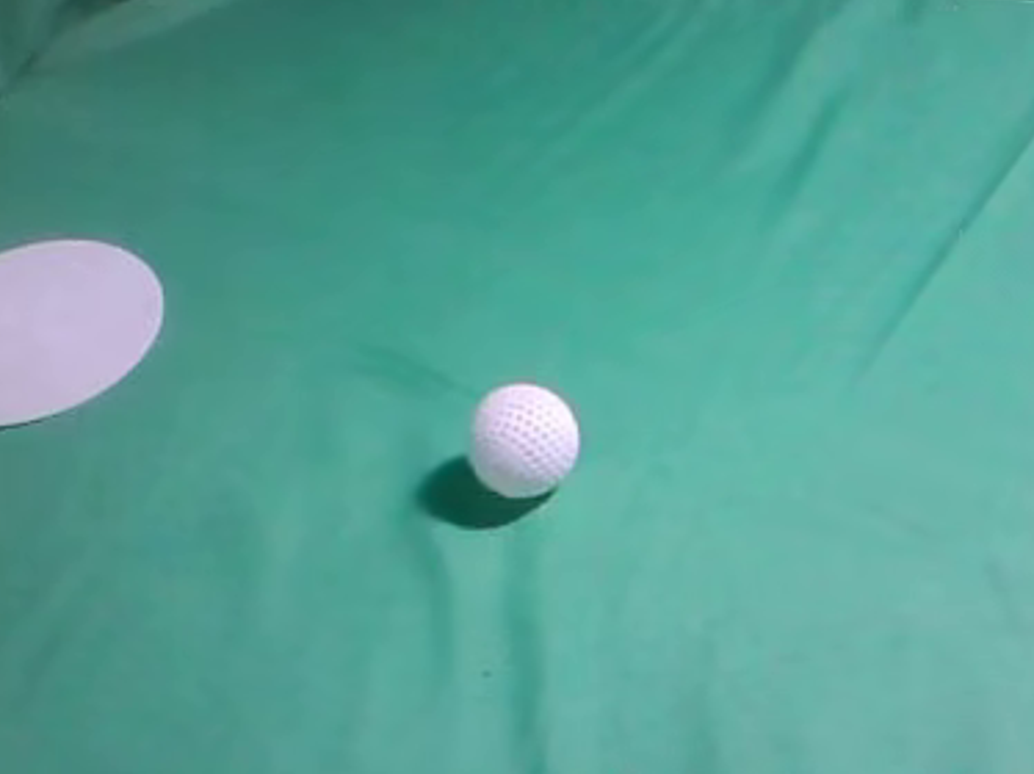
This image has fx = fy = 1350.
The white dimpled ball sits 480 millimetres from the camera.
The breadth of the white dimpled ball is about 39 millimetres.
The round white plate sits 634 millimetres from the camera.
